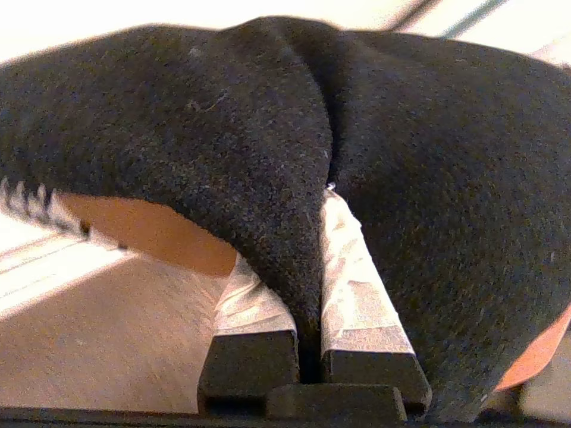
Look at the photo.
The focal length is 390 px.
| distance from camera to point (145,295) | 86.3 centimeters |
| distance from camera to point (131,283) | 85.7 centimeters |
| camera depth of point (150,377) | 79.4 centimeters |
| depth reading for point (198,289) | 95.4 centimeters |
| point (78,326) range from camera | 75.1 centimeters |
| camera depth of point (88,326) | 76.3 centimeters |
